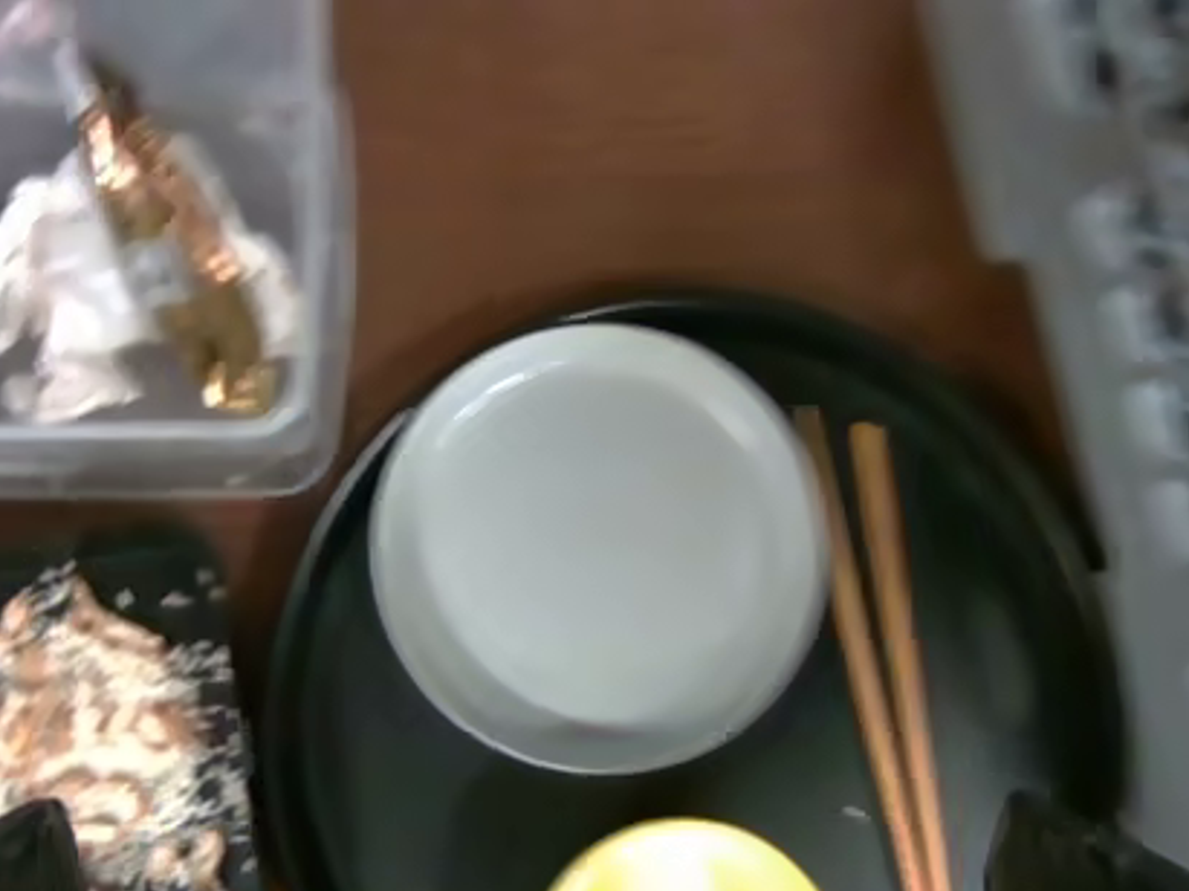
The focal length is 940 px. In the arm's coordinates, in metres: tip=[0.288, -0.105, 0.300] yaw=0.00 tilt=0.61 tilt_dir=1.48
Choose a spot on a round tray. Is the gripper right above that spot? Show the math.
Round tray: pixel (342, 834)
Where the gripper would land: (489, 705)
Gap right in the picture ≈ -0.059 m
Gap up in the picture ≈ -0.054 m
Picture right, in the arm's axes = (cos(yaw), sin(yaw)) = (cos(0.00), sin(0.00)) = (1.000, 0.000)
Picture up, in the arm's axes = (-sin(yaw), cos(yaw)) = (0.000, 1.000)
Move = gap right × picture right + gap up × picture up = -0.059 × (1.000, 0.000) + (-0.054) × (0.000, 1.000) = (-0.059, -0.054) m
Goal = tip + move = (0.288, -0.105) + (-0.059, -0.054) = (0.229, -0.159) m
Distance to move = √((-0.059)² + (-0.054)²) = 0.080 m
Lined up (within 0.02 m)? 0.080 ≥ 0.02, so no
